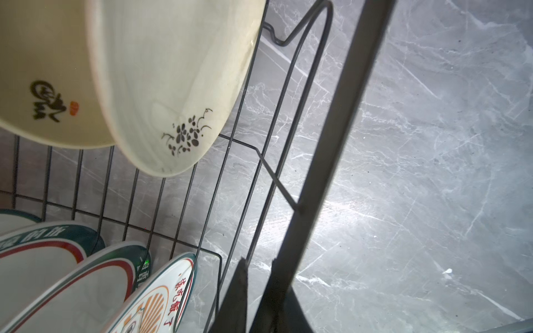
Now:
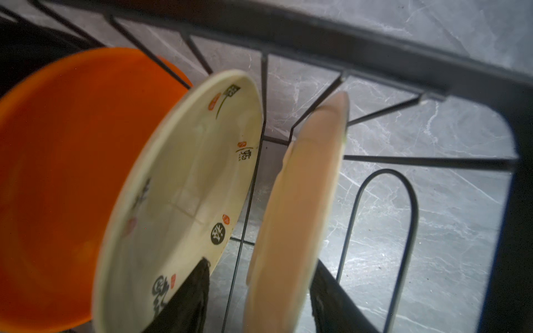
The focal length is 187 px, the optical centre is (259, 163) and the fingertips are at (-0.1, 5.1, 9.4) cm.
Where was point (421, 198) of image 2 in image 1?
[368, 93]
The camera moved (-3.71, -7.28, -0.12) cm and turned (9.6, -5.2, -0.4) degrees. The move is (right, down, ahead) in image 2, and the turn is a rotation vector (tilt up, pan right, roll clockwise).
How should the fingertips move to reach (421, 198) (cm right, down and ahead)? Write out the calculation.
In image 1: (368, 93)
Lens distortion: small, but non-square pixels can throw off triangulation
Depth by eye ≈ 20.2 cm
Right of the camera ≈ 17.5 cm
Down from the camera ≈ 3.6 cm
Offset = (right, down, depth) − fingertips = (17.5, 3.6, 20.2) − (-0.1, 5.1, 9.4) = (17.6, -1.5, 10.8) cm
If I closed now, would that point be between the fingertips? no
